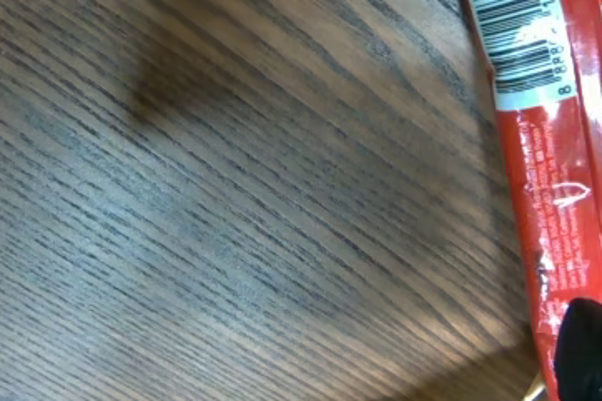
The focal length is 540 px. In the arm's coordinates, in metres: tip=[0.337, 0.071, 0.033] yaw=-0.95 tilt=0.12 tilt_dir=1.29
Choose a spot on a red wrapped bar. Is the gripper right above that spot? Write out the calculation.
Red wrapped bar: pixel (567, 125)
Where the gripper would land: (271, 218)
Gap right in the picture ≈ 0.062 m
Gap up in the picture ≈ 0.030 m
Picture right, in the arm's axes = (cos(yaw), sin(yaw)) = (cos(-0.95), sin(-0.95)) = (0.582, -0.813)
Picture up, in the arm's axes = (-sin(yaw), cos(yaw)) = (0.813, 0.582)
Move = gap right × picture right + gap up × picture up = 0.062 × (0.582, -0.813) + 0.030 × (0.813, 0.582) = (0.060, -0.033) m
New position = tip + move = (0.337, 0.071) + (0.060, -0.033) = (0.397, 0.038) m
Distance to move = √(0.060² + (-0.033)²) = 0.068 m
Lined up (within 0.02 m)? 0.068 ≥ 0.02, so no
